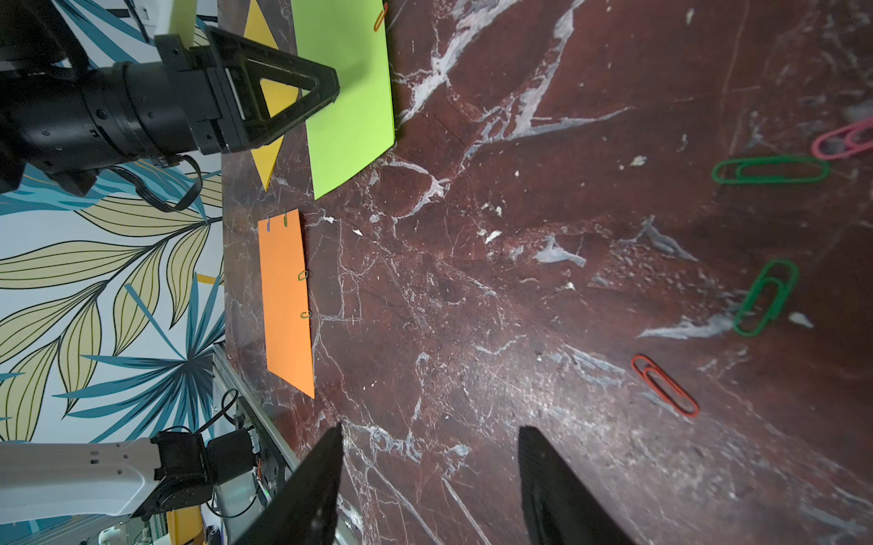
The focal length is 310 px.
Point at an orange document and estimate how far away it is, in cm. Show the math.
Pixel: (283, 275)
Endpoints: (280, 215), (291, 384)
Size in pixels = √((291 − 280)² + (384 − 215)²) = 169 px
Physical size ≈ 20.9 cm
Depth = focal length × physical size / size in pixels = 310 × 20.9 / 169 = 38.3 cm
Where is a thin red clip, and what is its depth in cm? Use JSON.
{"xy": [650, 368], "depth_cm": 13.3}
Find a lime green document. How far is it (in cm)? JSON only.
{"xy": [350, 131], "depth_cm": 27.7}
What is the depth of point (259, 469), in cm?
48.1
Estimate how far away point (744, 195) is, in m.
0.112
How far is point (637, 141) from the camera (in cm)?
13.3
